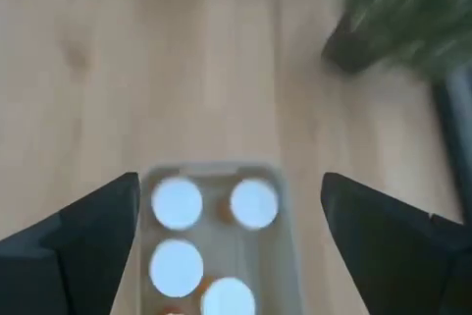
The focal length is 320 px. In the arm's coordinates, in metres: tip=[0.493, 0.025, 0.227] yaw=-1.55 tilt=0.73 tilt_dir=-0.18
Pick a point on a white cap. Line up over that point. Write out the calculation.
White cap: pixel (177, 264)
Where the gripper would land: (173, 226)
Offset right in the picture ≈ 0.003 m
Offset up in the picture ≈ -0.029 m
Picture right, in the arm's axes = (cos(yaw), sin(yaw)) = (cos(-1.55), sin(-1.55)) = (0.021, -1.000)
Picture up, in the arm's axes = (-sin(yaw), cos(yaw)) = (1.000, 0.021)
Move = offset right × picture right + offset up × picture up = 0.003 × (0.021, -1.000) + (-0.029) × (1.000, 0.021) = (-0.029, -0.004) m
Goal = tip + move = (0.493, 0.025) + (-0.029, -0.004) = (0.464, 0.021) m
Distance to move = √((-0.029)² + (-0.004)²) = 0.029 m
Lined up before moving (within 0.02 m)? 0.029 ≥ 0.02, so no
